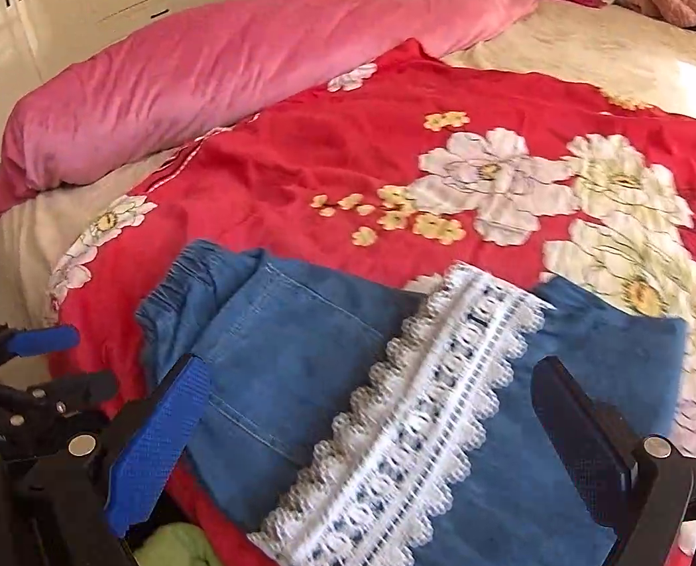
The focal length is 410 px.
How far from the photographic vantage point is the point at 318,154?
44.3cm

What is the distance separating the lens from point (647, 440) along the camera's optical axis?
0.214ft

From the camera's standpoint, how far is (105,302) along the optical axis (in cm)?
34.3

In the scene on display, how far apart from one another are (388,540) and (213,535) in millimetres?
114

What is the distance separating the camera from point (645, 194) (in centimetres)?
31.8

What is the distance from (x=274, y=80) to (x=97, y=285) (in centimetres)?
40.6

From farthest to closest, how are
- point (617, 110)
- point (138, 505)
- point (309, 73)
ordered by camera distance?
point (309, 73), point (617, 110), point (138, 505)

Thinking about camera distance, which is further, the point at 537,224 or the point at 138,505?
the point at 537,224

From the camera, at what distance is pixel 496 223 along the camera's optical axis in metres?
0.323

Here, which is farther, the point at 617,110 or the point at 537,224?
the point at 617,110

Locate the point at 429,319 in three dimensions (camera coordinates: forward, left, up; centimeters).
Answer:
(24.3, -4.9, -2.2)

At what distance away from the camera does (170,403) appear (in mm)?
94

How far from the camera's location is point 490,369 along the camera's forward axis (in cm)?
21.8

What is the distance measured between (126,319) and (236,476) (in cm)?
19.3

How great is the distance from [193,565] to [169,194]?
422mm

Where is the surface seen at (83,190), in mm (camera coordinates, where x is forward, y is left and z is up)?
(545, 430, 138)

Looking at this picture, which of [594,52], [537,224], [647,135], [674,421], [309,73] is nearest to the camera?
[674,421]

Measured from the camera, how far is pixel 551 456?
18.4 cm

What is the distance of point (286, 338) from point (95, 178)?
1.690ft

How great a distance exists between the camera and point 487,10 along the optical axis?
2.480 ft

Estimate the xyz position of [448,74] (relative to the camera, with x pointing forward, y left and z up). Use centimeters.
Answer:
(56.6, -15.6, 32.5)

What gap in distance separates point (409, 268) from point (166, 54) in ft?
1.620

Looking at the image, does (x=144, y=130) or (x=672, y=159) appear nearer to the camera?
(x=672, y=159)
